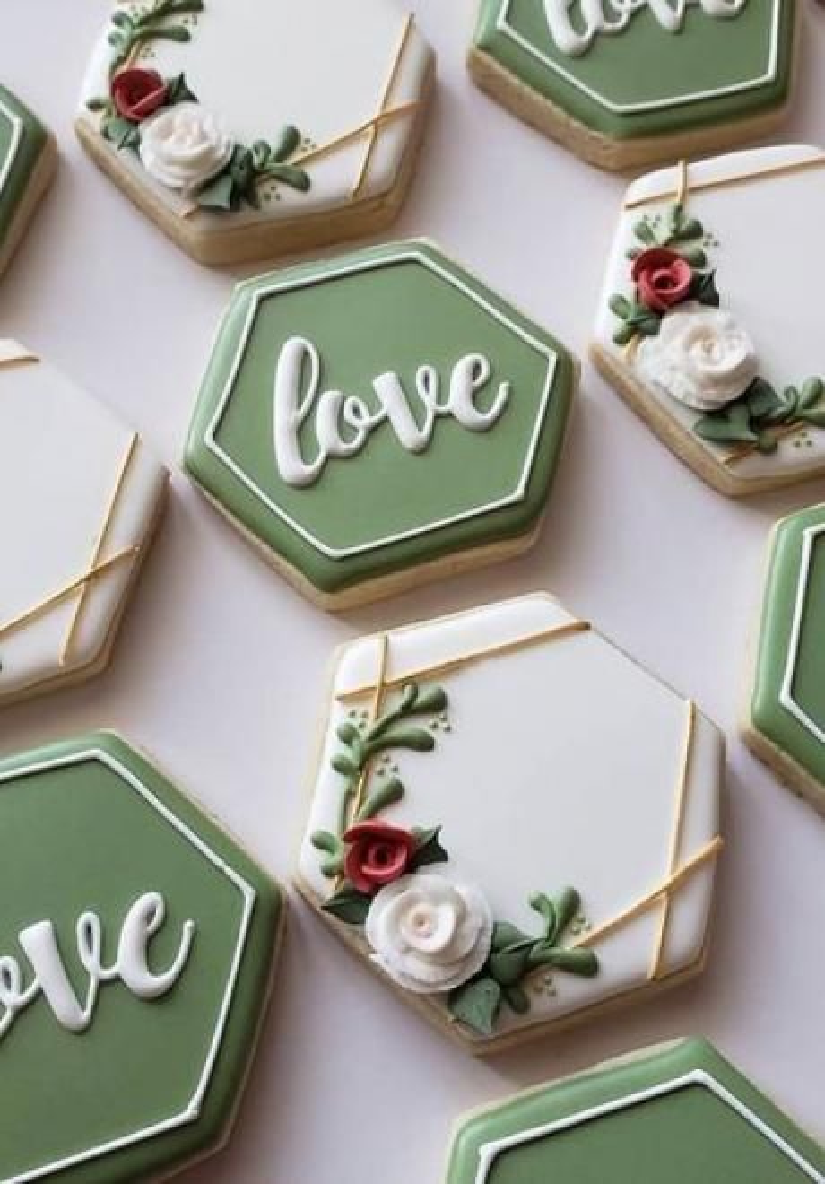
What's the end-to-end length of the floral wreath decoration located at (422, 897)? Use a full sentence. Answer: At its longest, the floral wreath decoration located at (422, 897) measures roughly 2.4 inches.
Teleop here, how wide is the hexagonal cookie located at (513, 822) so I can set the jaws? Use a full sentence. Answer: To fit around the hexagonal cookie located at (513, 822), the fingers should spread 3.1 inches.
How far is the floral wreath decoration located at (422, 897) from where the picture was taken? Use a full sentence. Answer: The estimated depth of the floral wreath decoration located at (422, 897) from the camera is 17.1 inches.
